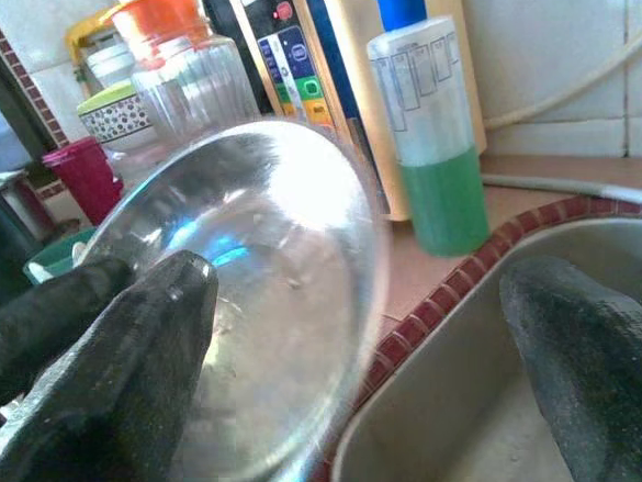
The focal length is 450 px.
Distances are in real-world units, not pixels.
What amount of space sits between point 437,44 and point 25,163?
800 millimetres

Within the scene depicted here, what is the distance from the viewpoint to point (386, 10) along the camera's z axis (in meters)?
0.29

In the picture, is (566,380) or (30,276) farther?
(30,276)

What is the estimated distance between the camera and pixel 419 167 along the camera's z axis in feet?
1.06

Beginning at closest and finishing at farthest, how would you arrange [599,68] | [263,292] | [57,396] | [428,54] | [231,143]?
[57,396] → [263,292] → [231,143] → [428,54] → [599,68]

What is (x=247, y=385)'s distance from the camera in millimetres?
159

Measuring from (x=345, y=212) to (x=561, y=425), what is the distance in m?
0.11

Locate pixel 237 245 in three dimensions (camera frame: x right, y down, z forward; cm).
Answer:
(-3.9, 0.2, 20.6)

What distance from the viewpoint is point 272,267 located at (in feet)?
0.62

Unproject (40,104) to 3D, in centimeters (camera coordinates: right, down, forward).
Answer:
(-50.1, -24.2, 78.3)

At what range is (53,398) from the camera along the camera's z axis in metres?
0.06

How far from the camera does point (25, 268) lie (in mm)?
395

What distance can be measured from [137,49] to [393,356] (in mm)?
297

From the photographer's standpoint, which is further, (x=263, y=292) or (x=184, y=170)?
(x=184, y=170)

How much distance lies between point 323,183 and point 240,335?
0.225ft

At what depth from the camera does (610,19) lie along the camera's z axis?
35.2 centimetres

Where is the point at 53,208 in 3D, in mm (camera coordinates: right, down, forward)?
(-437, -54, 717)

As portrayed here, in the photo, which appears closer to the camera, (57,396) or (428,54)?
(57,396)

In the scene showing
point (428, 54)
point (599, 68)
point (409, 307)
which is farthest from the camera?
point (599, 68)

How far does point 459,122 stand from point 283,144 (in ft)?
0.56

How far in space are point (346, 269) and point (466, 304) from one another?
0.20 metres

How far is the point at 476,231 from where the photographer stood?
0.35 m

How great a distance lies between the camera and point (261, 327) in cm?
17.1
